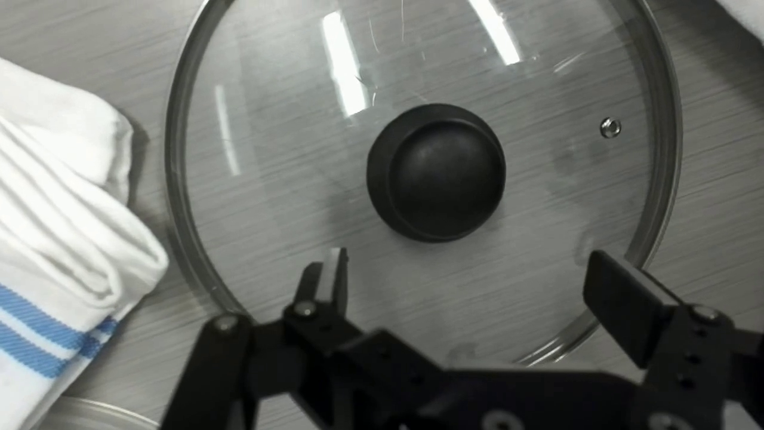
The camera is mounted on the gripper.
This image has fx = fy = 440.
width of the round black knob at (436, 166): 55 mm
